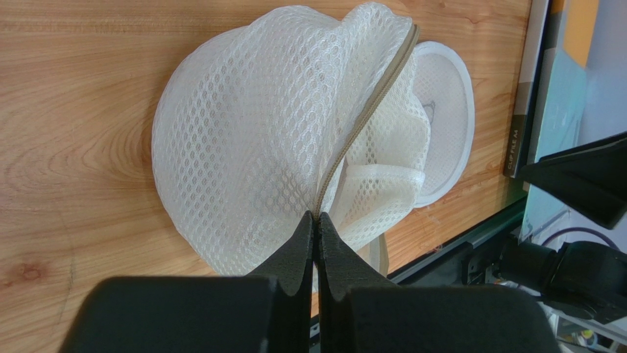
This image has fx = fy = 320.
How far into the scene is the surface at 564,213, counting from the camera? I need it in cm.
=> Roughly 62.7 cm.
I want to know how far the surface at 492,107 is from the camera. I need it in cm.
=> 39.4 cm from the camera.
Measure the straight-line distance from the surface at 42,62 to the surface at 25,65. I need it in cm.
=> About 0.6 cm apart.
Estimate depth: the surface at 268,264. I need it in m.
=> I'd estimate 0.087 m.
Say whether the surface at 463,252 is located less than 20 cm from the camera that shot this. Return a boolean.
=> False
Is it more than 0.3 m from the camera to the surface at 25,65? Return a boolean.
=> False
